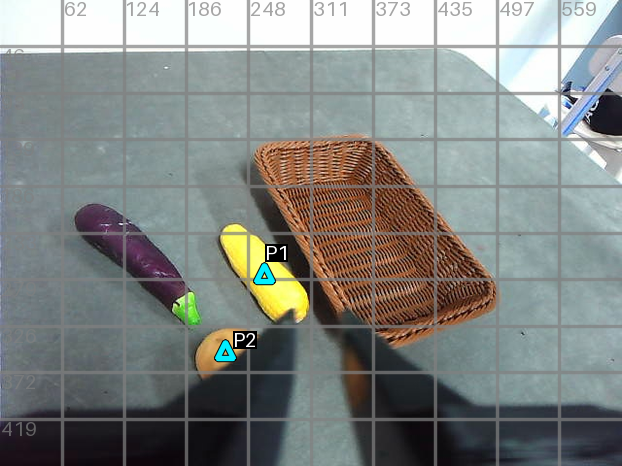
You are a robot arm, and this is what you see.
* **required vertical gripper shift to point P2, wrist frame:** Down by 5.8 inches
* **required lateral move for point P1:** Left
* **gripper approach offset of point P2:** 7.6 inches
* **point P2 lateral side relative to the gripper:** Left
